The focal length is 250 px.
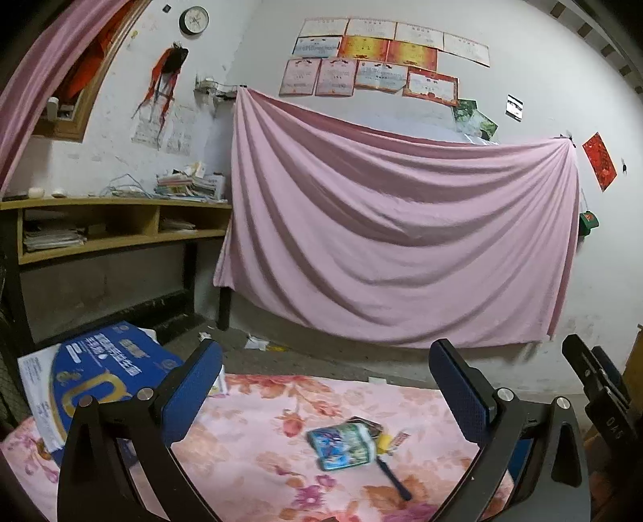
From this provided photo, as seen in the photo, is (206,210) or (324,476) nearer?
(324,476)

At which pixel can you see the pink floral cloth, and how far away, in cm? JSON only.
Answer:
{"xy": [257, 450], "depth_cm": 19.5}

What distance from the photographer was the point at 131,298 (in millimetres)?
931

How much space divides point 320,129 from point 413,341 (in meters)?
1.030

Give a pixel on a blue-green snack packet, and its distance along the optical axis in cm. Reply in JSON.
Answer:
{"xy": [342, 444], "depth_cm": 22.1}

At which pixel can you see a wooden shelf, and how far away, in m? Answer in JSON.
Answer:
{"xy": [113, 241], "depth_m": 0.523}

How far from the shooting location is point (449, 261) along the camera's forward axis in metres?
0.955

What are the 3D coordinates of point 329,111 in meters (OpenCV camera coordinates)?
(0.032, -0.763, 1.008)

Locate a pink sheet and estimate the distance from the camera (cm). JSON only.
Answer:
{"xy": [402, 241], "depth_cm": 99.7}

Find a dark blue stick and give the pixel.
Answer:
(394, 480)

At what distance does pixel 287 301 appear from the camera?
3.524ft

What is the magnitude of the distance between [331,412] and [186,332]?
45.17 inches

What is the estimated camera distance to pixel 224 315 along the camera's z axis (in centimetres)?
128.3

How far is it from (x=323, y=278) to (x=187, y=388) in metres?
0.966

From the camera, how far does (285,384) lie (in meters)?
0.324

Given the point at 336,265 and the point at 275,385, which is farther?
the point at 336,265

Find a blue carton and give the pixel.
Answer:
(101, 386)

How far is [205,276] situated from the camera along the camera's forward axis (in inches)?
51.52

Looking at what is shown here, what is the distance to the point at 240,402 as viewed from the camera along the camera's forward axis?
27.0 cm

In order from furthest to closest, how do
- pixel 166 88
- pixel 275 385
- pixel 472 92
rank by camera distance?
pixel 472 92
pixel 166 88
pixel 275 385

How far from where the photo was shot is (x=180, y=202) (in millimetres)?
734

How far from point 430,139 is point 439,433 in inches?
43.50

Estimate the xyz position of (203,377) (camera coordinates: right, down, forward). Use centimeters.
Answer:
(-4.7, 4.2, 8.3)
